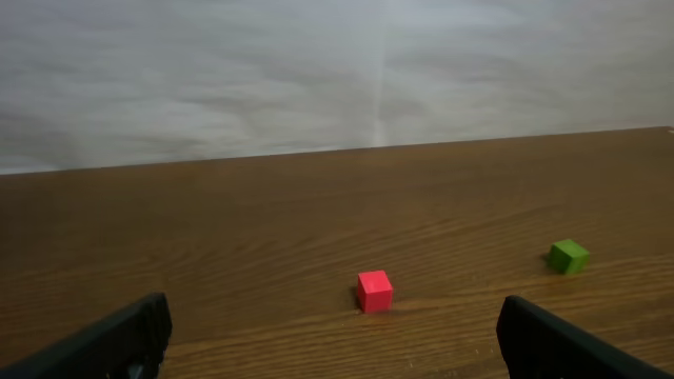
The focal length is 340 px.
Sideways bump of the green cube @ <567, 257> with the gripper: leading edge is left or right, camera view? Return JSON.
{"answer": "right"}
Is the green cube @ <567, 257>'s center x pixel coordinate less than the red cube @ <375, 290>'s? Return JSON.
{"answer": "no"}
